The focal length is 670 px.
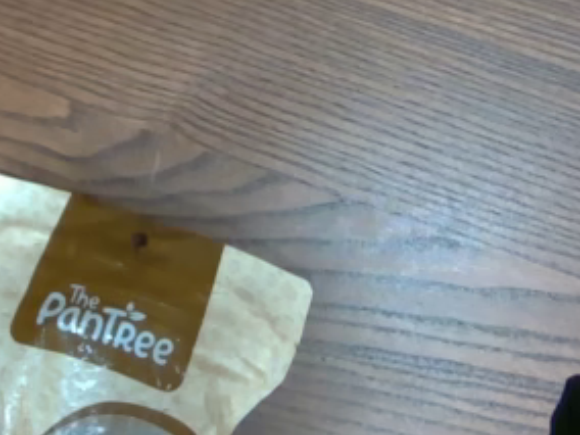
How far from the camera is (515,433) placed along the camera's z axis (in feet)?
0.983

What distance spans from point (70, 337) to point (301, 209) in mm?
114

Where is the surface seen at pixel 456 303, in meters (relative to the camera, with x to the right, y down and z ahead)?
(0.072, 0.037, 0.302)

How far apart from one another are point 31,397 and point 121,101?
0.135m

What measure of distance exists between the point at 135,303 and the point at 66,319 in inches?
1.05

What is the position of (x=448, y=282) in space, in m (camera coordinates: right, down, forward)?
(0.069, 0.028, 0.302)

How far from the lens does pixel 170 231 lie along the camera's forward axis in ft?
0.914

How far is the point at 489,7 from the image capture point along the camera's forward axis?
1.015 ft

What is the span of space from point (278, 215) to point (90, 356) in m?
0.102

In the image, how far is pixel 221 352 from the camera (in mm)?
262

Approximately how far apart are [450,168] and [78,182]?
0.169 m

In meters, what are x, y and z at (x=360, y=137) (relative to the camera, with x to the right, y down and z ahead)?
(0.031, -0.036, 0.304)

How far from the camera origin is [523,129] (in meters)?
0.307

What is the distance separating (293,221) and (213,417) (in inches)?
3.57

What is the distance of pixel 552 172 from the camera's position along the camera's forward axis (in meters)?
0.306

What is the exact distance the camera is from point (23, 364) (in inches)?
9.57

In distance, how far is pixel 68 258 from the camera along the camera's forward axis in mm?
259

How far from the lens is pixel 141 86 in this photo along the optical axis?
0.987ft
